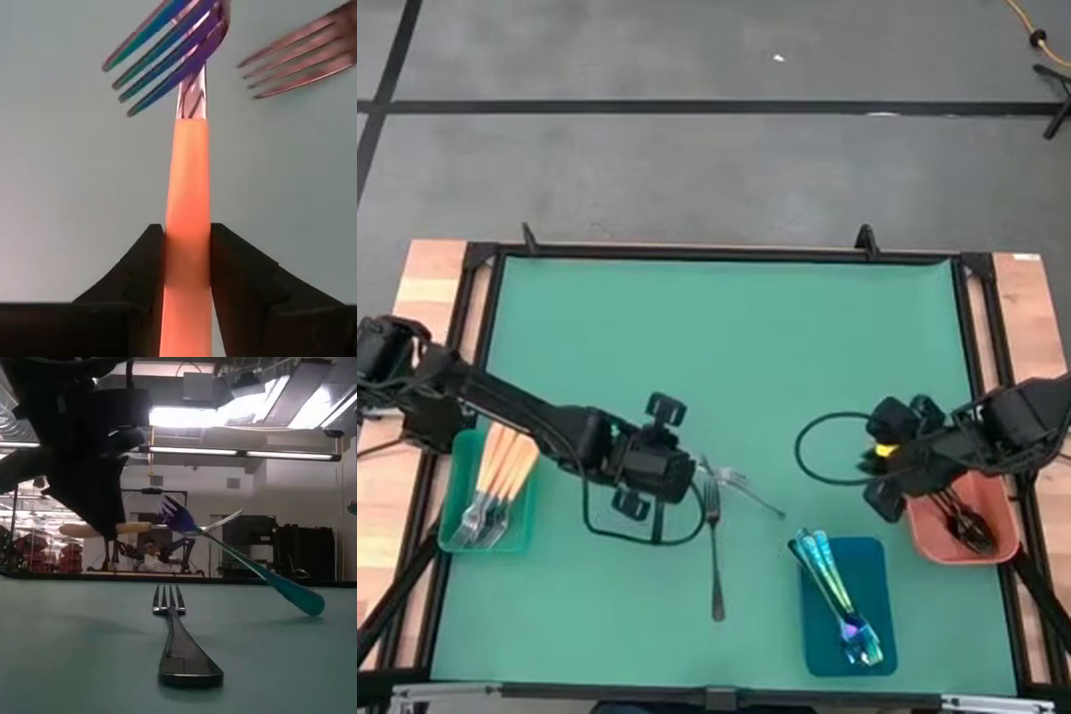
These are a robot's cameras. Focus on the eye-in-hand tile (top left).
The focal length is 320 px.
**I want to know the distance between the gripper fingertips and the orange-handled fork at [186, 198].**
Something like 1.9 cm.

